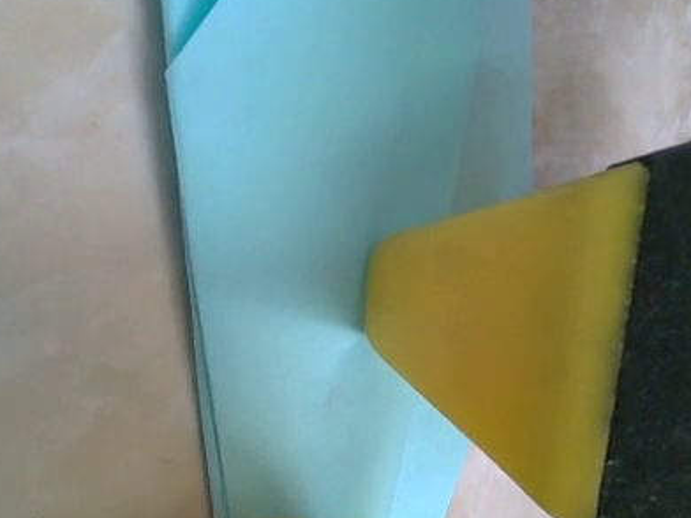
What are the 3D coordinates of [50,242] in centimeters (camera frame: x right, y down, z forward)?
(-2.9, -0.2, 6.8)

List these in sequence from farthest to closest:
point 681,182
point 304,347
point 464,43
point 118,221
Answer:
point 464,43 > point 304,347 > point 118,221 > point 681,182

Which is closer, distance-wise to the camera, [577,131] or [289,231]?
[289,231]

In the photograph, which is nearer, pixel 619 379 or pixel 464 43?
pixel 619 379

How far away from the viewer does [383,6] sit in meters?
0.106

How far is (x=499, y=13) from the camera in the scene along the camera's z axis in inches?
5.27

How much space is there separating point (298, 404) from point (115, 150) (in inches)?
1.72

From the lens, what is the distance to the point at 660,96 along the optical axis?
0.213m

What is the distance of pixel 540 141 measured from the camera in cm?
15.2

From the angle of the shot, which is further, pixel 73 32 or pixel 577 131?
pixel 577 131

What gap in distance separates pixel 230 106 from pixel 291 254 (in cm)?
2.1

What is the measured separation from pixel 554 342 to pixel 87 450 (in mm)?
49

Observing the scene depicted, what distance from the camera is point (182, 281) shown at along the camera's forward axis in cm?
8.1

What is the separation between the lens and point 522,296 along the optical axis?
0.069 metres

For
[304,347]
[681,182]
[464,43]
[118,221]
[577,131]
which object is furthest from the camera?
[577,131]

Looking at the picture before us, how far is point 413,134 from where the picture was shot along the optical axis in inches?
4.51

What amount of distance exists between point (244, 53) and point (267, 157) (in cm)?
1.3

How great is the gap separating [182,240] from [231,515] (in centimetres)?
3.7

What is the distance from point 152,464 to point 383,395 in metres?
0.044

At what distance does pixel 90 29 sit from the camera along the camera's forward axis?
0.230 ft

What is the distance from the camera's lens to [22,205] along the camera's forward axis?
0.215 ft

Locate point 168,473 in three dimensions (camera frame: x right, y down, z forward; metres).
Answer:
(-0.021, 0.026, 0.081)

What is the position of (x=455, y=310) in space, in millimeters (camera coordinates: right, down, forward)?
(13, 6, 81)
